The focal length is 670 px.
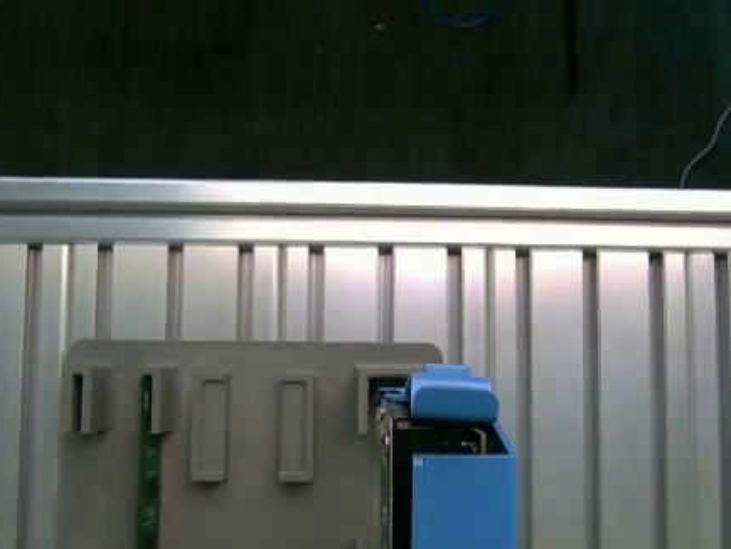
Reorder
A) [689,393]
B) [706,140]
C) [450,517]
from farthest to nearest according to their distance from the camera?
[706,140] > [689,393] > [450,517]

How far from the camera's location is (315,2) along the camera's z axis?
127.9 cm

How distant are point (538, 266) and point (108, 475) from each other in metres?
0.266

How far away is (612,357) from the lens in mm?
378

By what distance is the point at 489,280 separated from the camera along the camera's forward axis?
386 millimetres

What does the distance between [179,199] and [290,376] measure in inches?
4.75

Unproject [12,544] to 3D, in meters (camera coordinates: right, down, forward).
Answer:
(-0.194, 0.148, 0.359)

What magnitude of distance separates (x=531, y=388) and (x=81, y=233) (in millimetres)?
270

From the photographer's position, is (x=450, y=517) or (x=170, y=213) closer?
(x=450, y=517)

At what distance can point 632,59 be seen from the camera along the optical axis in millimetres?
1268

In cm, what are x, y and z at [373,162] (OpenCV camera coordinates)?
(1.5, -20.1, 123.0)

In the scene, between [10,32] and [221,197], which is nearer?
[221,197]

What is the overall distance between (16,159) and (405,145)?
2.297ft

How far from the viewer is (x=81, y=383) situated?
13.74 inches

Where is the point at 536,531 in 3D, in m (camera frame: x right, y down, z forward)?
(0.097, 0.146, 0.363)

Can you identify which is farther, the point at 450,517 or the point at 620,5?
the point at 620,5

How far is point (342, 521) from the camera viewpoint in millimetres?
354

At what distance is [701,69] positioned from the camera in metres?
1.267

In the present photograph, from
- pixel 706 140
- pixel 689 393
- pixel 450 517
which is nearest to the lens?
pixel 450 517

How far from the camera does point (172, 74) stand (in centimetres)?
126.0

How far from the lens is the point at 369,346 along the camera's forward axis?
1.215 ft

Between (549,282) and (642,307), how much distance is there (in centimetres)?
5.7

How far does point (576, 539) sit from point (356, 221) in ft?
0.727
